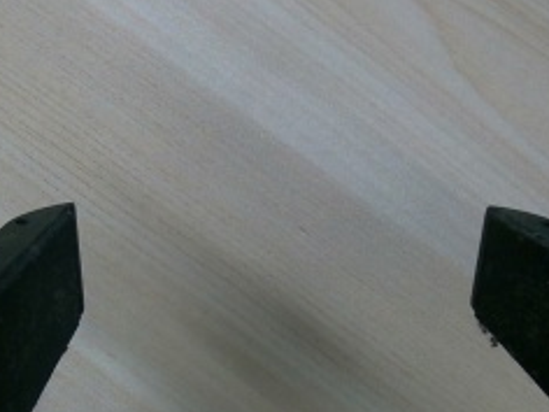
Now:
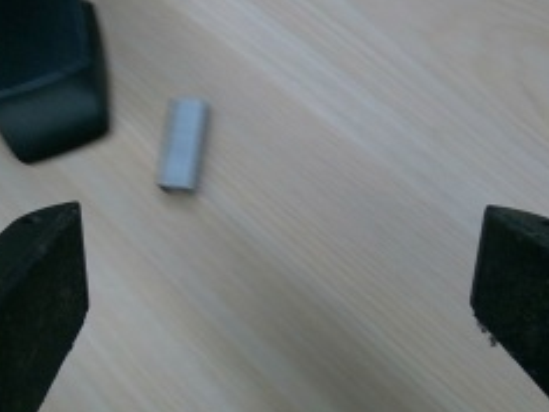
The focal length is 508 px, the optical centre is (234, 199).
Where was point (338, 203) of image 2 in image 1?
[23, 41]
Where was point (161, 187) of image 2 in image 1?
out of view
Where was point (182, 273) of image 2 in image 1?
out of view
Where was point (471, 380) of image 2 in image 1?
[174, 219]
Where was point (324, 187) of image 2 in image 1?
[6, 23]
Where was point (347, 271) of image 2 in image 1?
[35, 116]
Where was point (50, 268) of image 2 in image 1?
on the gripper
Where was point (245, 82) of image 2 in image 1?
out of view
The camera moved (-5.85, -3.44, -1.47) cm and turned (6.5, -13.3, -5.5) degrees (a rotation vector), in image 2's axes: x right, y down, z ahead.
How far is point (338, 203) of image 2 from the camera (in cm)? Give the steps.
Same point in image 1: (23, 41)
Lens distortion: small
With the camera's turn undone = (23, 41) rotated by (-6.5, 13.3, 5.5) degrees = (167, 98)
Parallax in x = 167 - 338 = -171 px
Pixels from centre = 167 - 234 = -67 px
Depth = (focal length * move right - pixels from centre * move ahead) / parallax = (508 * (-5.85) - (-67) * (-1.47)) / (-171) = (-2971.8 - 98.49) / (-171) = -3070.29 / (-171) = 18.0 cm
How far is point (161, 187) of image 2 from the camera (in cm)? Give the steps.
Same point in image 1: out of view, so can't triangulate
Depth by eye ≈ 18.3 cm
